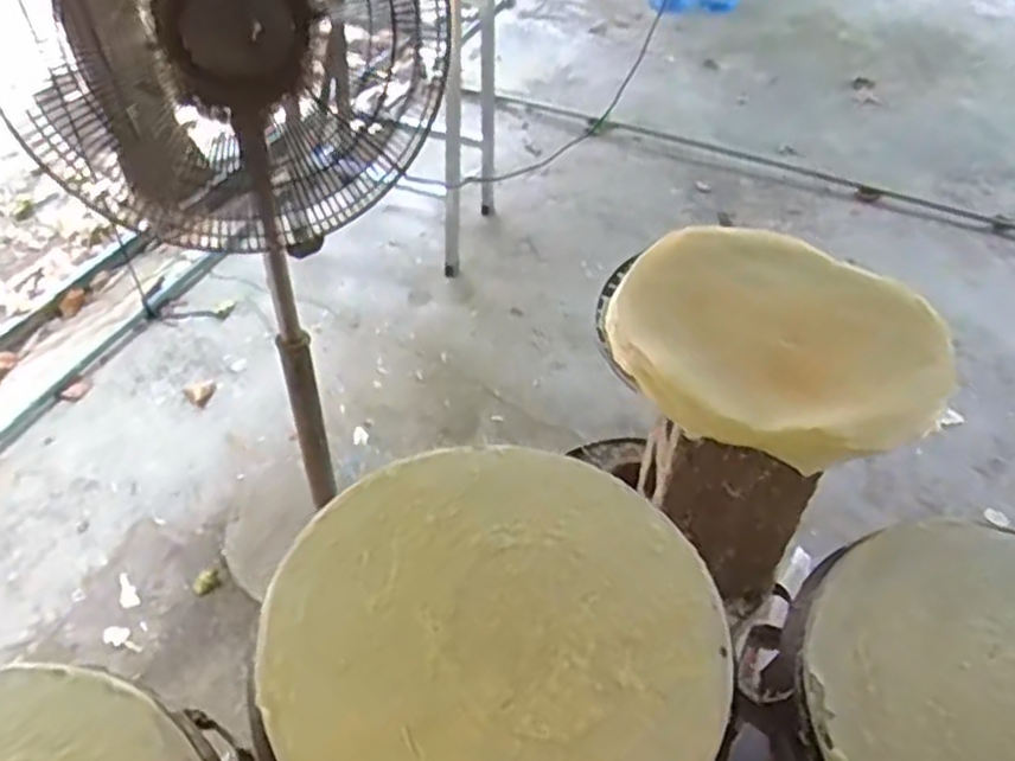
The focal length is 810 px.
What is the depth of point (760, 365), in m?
0.878
